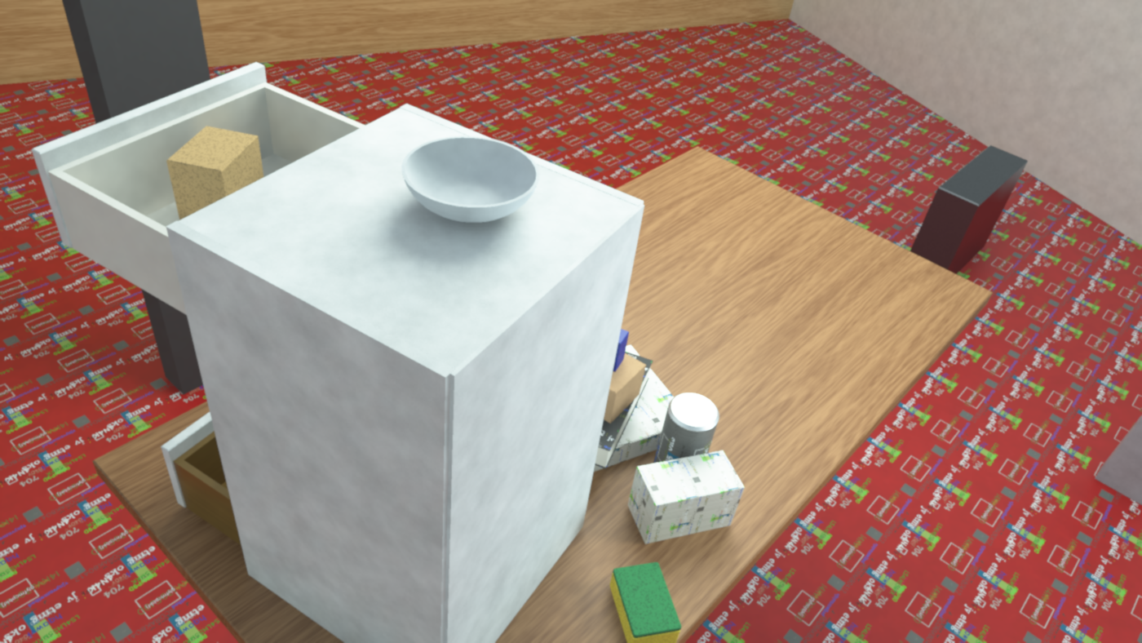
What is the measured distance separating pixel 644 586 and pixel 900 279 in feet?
2.877

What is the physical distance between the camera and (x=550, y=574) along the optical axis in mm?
1020

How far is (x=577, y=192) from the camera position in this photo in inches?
30.49

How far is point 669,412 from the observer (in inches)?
42.56

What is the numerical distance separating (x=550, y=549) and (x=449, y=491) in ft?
1.176

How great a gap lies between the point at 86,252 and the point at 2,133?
10.052 feet

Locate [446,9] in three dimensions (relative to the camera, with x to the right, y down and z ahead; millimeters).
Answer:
(-609, -1528, 4185)

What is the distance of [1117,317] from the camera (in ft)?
10.277

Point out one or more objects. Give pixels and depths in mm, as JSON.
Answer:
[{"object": "box", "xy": [213, 168], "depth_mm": 800}]

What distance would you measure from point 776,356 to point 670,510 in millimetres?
430

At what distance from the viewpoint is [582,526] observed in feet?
3.536

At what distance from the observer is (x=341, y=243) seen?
0.678 meters

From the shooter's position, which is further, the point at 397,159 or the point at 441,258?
the point at 397,159

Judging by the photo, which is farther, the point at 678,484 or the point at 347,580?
the point at 678,484

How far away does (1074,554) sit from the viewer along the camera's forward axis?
7.446 feet

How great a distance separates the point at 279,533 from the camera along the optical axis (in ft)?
2.845

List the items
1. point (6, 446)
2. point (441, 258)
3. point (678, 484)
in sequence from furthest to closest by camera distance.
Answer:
point (6, 446) > point (678, 484) > point (441, 258)

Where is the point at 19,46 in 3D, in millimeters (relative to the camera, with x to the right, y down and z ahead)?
(-2253, -1122, 3493)
